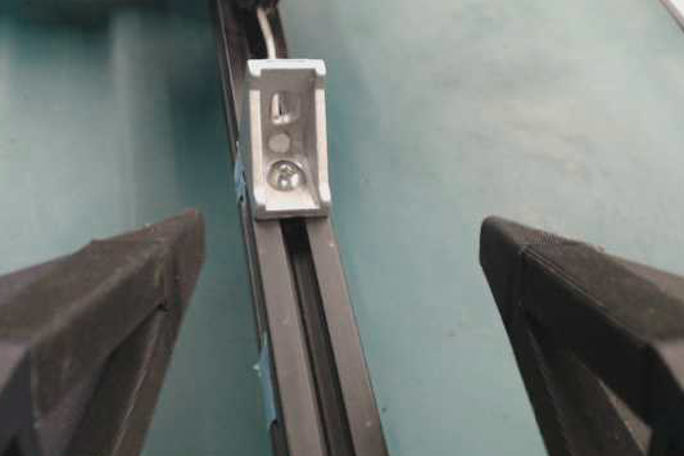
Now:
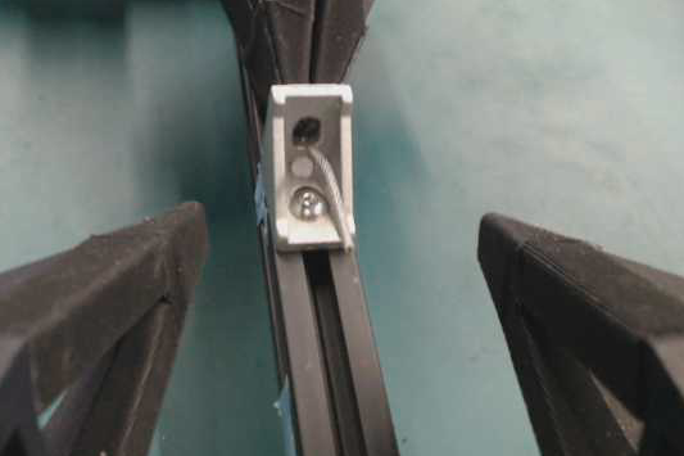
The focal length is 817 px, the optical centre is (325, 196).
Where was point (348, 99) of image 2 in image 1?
[321, 72]
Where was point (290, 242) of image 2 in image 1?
[268, 209]
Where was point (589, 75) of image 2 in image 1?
[560, 75]
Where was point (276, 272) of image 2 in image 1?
[254, 238]
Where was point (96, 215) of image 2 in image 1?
[80, 203]
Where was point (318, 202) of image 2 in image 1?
[295, 173]
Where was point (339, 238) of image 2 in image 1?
[316, 206]
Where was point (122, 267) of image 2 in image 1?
on the gripper
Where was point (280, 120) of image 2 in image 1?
[256, 92]
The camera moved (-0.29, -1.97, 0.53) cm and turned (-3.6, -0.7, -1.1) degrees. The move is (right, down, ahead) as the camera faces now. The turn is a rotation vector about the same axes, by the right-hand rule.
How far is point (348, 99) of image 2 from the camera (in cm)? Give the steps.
In image 1: (321, 72)
Lens distortion: small
Without the rotation = (321, 72) rotated by (3.6, 0.7, 1.1) degrees = (334, 19)
Disparity in y = 19 − 99 = -80 px
Pixels from centre = 19 − 196 = -177 px
Depth = (focal length × move down − pixels from centre × move ahead) / disparity = (817 × (-1.97) − (-177) × 0.53) / (-80) = (-1609.49 − (-93.81)) / (-80) = -1515.68 / (-80) = 18.9 cm
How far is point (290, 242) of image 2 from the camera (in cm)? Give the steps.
In image 1: (268, 209)
Lens distortion: small
Without the rotation = (268, 209) rotated by (3.6, 0.7, 1.1) degrees = (278, 157)
Disparity in y = 157 − 242 = -85 px
Pixels from centre = 157 − 196 = -39 px
Depth = (focal length × move down − pixels from centre × move ahead) / disparity = (817 × (-1.97) − (-39) × 0.53) / (-85) = (-1609.49 − (-20.67)) / (-85) = -1588.82 / (-85) = 18.7 cm
